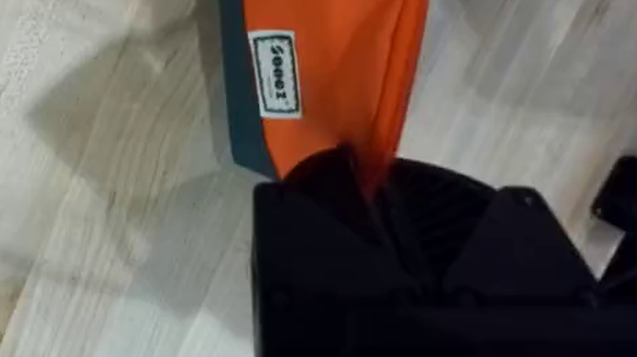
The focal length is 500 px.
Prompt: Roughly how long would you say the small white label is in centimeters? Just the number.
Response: 3.6

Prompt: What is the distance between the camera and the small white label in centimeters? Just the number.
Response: 20.4

